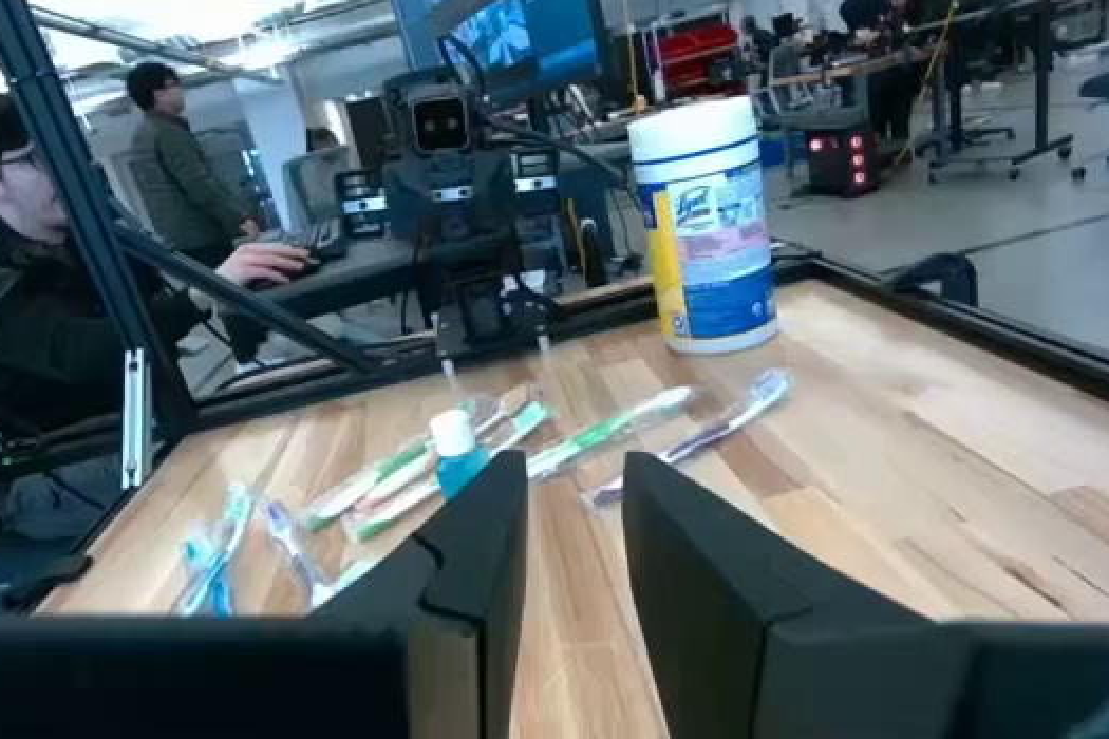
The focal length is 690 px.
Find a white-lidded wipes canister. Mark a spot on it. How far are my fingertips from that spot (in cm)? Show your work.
Where the fingertips would meet: pixel (576, 478), depth: about 10.9 cm
White-lidded wipes canister: pixel (710, 224), depth: about 58.1 cm
Forward = object depth - fingertip depth = 58.1 - 10.9 = 47.2 cm
Right of the fingertips: about 16.0 cm
Down from the fingertips: about -13.4 cm
Total distance = sqrt(forward^2 + right^2 + down^2) = sqrt(47.2^2 + 16.0^2 + (-13.4)^2) = 51.6 cm
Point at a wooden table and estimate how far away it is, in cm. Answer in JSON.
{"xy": [932, 486], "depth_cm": 38.3}
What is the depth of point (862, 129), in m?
4.607
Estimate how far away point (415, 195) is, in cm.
52.8
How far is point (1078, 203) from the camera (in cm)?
347.1
